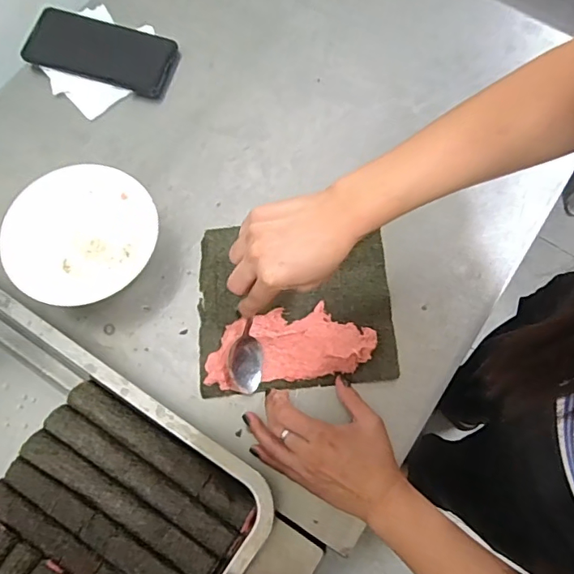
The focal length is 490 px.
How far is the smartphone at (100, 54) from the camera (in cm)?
57.6
